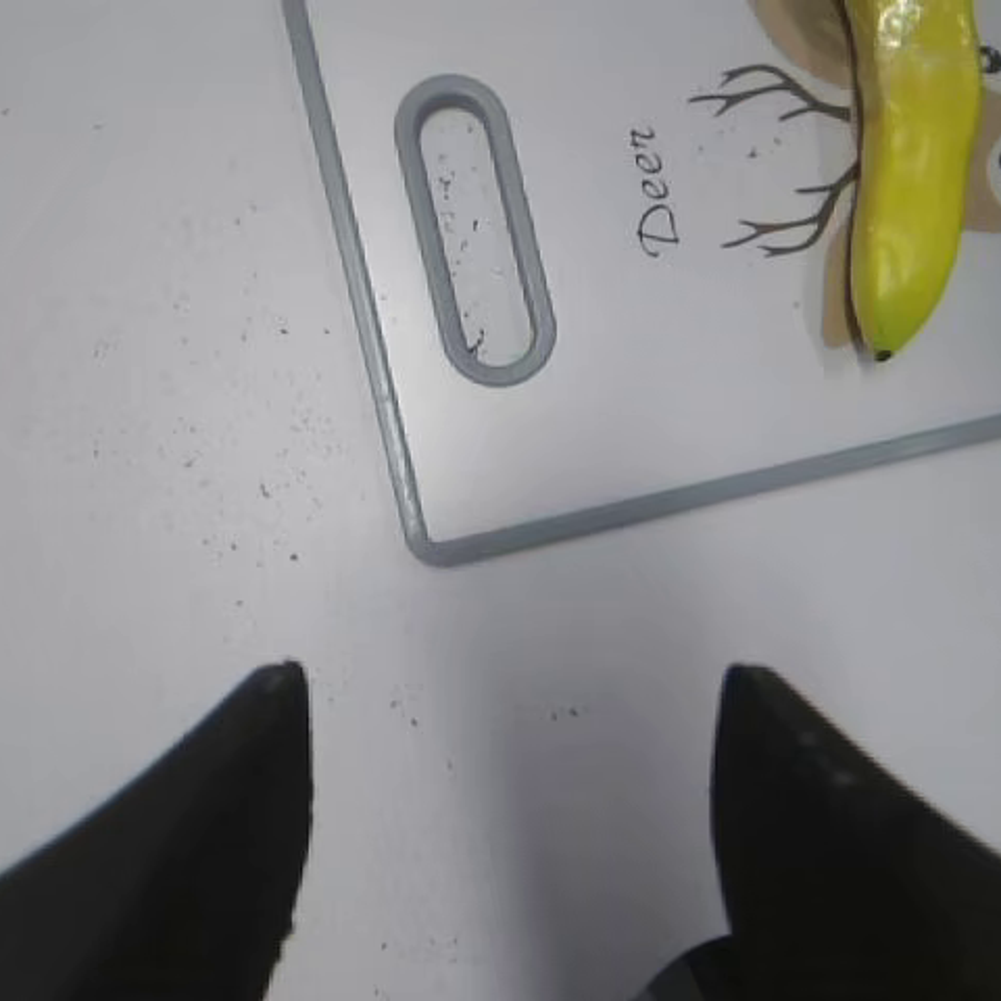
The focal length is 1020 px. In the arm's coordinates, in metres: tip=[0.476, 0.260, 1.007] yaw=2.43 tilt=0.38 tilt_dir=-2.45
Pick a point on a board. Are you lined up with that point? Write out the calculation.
Board: at (664, 144)
Going straight down, the gripper lands at: (458, 575)
Offset right in the picture ≈ 0.069 m
Offset up in the picture ≈ 0.151 m
Picture right, in the arm's axes = (cos(yaw), sin(yaw)) = (cos(2.43), sin(2.43)) = (-0.757, 0.653)
Picture up, in the arm's axes = (-sin(yaw), cos(yaw)) = (-0.653, -0.757)
Move = offset right × picture right + offset up × picture up = 0.069 × (-0.757, 0.653) + 0.151 × (-0.653, -0.757) = (-0.151, -0.069) m
Goal = tip + move = (0.476, 0.260) + (-0.151, -0.069) = (0.325, 0.191) m
Length of the move = √((-0.151)² + (-0.069)²) = 0.166 m
Lined up (within 0.02 m)? 0.166 ≥ 0.02, so no
